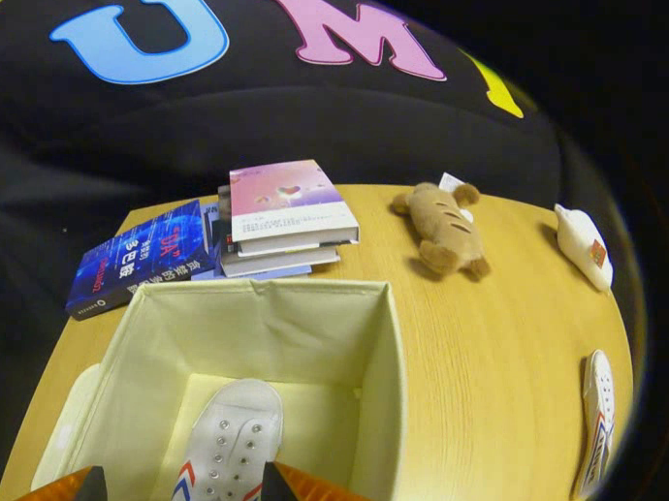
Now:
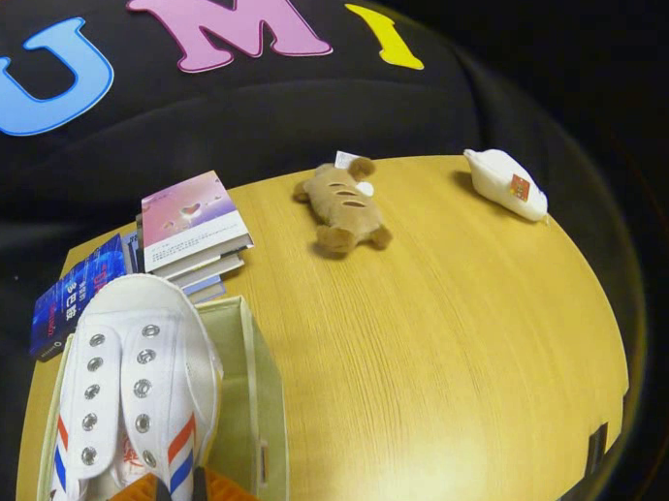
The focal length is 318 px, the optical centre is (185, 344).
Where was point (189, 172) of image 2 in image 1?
[284, 157]
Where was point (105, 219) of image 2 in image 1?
[172, 190]
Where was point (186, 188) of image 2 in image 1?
[283, 170]
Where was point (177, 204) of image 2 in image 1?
[273, 183]
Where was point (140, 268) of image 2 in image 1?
[218, 238]
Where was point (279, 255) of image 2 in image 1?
[372, 262]
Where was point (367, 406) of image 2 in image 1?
[443, 442]
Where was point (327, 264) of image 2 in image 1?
[422, 282]
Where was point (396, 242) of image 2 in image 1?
[492, 277]
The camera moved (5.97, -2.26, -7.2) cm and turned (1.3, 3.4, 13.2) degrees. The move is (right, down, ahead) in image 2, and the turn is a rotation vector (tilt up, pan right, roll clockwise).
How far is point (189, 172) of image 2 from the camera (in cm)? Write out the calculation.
Same point in image 1: (284, 157)
Lens distortion: too large to triangulate
Estimated depth ≈ 63.8 cm
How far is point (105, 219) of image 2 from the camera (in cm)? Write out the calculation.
Same point in image 1: (172, 190)
Lens distortion: too large to triangulate
Estimated depth ≈ 75.4 cm
